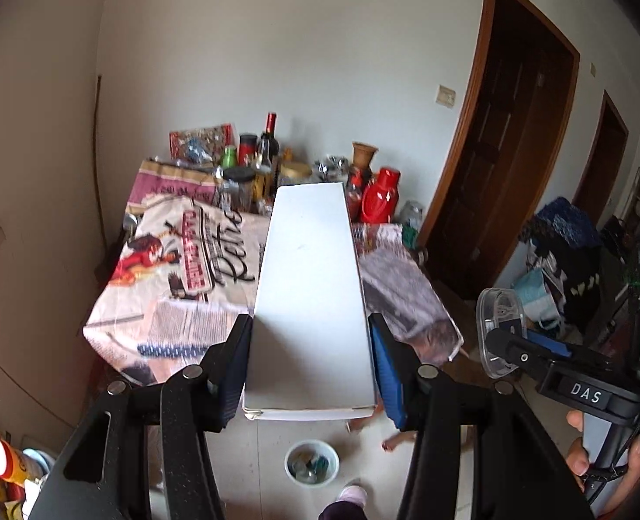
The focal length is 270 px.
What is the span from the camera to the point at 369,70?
2.590 ft

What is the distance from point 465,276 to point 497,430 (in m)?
2.15

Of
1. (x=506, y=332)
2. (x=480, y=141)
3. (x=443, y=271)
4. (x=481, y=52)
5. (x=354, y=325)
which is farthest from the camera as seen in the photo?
(x=443, y=271)

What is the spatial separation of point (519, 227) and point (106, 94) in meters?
2.29

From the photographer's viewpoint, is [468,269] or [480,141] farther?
[468,269]

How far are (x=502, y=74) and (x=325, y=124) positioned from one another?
152.2 cm

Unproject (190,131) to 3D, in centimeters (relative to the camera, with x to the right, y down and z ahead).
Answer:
(-46.2, -46.0, 80.6)

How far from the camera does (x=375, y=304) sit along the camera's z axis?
0.56 meters

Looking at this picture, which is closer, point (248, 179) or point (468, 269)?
point (248, 179)

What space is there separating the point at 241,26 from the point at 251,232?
2.359 ft

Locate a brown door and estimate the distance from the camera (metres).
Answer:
(498, 155), 1.459 metres

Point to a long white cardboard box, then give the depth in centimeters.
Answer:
[310, 295], 12.6 centimeters

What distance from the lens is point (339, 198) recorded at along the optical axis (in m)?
0.19

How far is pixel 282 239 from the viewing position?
0.15 m

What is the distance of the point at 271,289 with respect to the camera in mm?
129

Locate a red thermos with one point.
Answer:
(380, 201)

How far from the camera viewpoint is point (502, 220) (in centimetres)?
152.9

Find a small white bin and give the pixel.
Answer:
[313, 463]

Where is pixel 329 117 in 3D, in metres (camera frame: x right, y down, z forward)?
(0.037, -0.522, 0.888)

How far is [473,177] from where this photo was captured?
169.8 cm

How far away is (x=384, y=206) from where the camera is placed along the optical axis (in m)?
0.74
